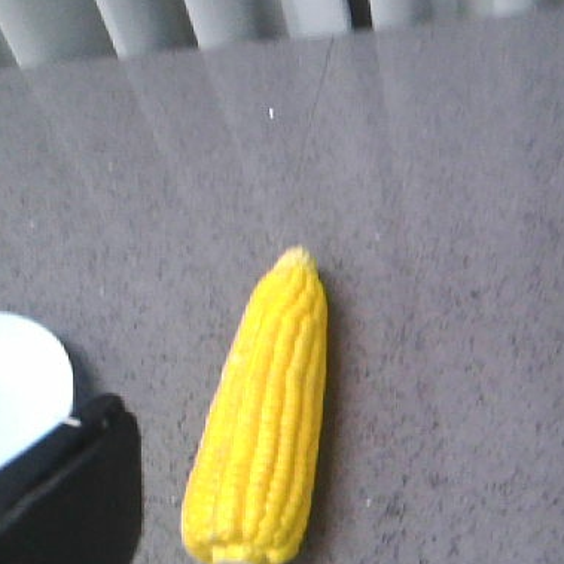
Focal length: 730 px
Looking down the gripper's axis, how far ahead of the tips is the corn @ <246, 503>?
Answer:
13.2cm.
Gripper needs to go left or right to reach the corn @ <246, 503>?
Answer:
Left.
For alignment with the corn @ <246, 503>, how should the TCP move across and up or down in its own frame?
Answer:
Left: 4.9cm, then down: 12.4cm.
